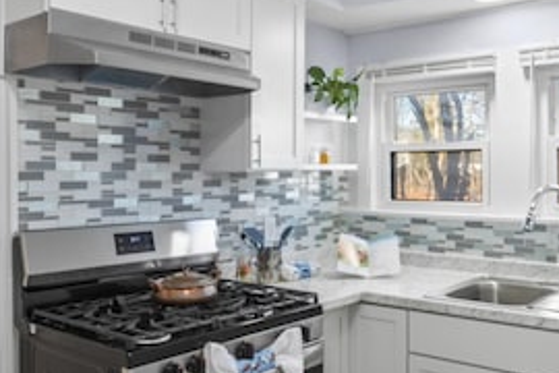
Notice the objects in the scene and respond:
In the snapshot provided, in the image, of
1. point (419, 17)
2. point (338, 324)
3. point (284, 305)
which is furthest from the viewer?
point (419, 17)

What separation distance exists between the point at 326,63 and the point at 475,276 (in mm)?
1366

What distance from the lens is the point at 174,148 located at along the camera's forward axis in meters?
2.57

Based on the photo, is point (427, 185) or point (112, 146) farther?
point (427, 185)

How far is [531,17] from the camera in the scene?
2.62 metres

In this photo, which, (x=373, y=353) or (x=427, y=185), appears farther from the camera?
(x=427, y=185)

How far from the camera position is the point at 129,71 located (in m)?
2.01

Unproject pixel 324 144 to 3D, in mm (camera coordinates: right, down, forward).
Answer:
(251, -226, 3185)

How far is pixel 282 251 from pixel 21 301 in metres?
1.13

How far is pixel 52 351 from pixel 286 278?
1.06m

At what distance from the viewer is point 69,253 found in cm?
218

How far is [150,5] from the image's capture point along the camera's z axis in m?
2.16

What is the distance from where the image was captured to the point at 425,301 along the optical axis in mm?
2241

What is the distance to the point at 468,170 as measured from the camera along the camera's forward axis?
9.67 feet

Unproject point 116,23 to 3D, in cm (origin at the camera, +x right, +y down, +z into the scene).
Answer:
(-49, -51, 199)

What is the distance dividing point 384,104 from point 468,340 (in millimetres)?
1529

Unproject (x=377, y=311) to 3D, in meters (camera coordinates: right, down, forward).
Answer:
(0.40, 0.50, 2.40)

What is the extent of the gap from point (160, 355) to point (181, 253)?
0.81 meters

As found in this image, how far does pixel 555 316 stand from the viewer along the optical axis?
1.92m

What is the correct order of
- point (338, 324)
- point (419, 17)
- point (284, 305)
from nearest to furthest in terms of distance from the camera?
point (284, 305) < point (338, 324) < point (419, 17)

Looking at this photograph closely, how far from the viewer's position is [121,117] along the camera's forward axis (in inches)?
94.3

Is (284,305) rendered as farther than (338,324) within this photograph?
No

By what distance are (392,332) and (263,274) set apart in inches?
26.6
